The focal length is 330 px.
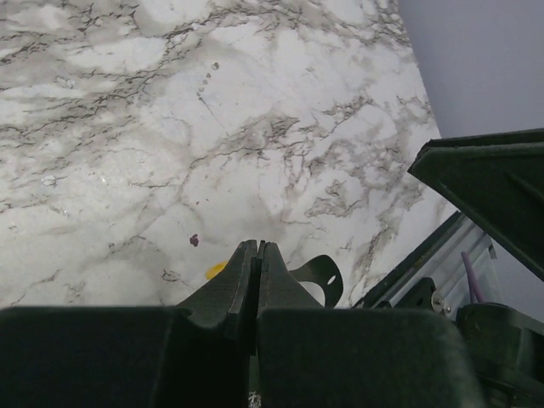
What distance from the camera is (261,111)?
32.2 cm

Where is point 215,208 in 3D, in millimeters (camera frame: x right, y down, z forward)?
(-50, 0, 279)

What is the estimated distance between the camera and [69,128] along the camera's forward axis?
0.221 m

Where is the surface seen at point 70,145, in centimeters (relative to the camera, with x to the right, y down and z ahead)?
(-13.7, -4.2, 22.0)

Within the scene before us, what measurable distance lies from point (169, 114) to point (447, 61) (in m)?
0.463

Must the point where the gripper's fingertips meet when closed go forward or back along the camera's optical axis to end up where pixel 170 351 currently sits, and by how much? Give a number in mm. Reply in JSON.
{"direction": "back", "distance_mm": 113}

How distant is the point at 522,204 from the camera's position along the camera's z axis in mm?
141

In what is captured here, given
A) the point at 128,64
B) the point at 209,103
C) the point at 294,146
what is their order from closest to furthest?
the point at 128,64 < the point at 209,103 < the point at 294,146

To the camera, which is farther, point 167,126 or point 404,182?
point 404,182

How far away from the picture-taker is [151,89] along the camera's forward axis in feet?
0.851

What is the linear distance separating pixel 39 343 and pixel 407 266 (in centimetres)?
45.2

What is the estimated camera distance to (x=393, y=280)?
0.413 metres

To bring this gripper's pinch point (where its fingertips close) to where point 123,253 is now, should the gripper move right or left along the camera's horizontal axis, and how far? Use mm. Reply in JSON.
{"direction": "left", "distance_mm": 99}

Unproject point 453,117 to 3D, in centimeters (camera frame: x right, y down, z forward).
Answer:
(29.0, -14.7, 53.6)

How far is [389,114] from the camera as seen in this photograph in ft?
1.493

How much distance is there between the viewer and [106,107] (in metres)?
0.238

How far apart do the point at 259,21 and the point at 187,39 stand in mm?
91

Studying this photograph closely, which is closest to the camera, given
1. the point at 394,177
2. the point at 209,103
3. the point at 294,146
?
the point at 209,103

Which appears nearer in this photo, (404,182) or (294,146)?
(294,146)

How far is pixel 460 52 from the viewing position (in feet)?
1.649

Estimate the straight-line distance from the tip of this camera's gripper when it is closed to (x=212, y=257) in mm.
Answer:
131

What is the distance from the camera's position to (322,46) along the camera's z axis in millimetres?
390

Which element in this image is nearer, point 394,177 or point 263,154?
point 263,154

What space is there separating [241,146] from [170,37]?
107 millimetres

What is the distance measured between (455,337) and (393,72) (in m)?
0.513

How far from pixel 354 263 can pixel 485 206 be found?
0.232 meters

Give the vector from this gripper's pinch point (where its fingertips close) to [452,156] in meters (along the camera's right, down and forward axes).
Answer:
(0.086, -0.042, -0.001)
